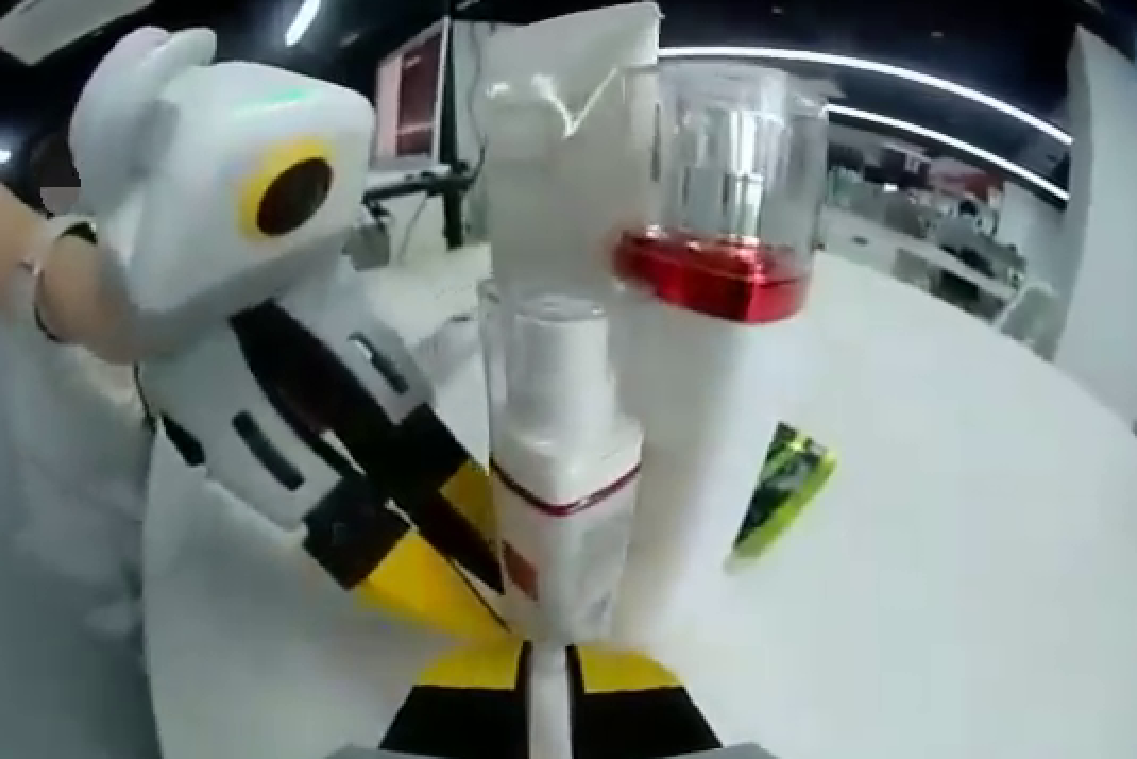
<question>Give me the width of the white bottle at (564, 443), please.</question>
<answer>3.1 cm</answer>
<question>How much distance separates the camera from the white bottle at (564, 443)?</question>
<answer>8.6 cm</answer>
